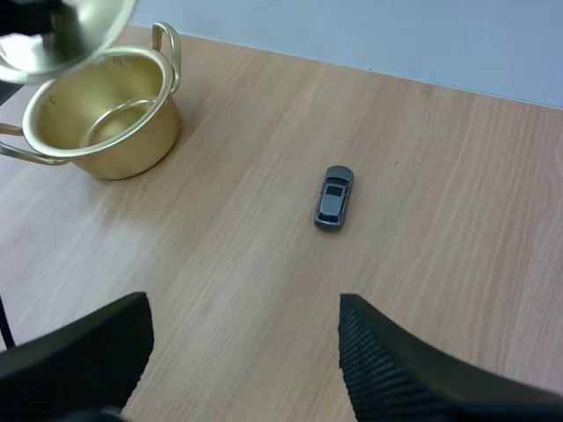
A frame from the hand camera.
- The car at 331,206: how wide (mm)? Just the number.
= 25
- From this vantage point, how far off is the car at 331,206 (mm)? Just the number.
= 303
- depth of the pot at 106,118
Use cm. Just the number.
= 42.8
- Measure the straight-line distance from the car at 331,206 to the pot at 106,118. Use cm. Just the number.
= 31.5
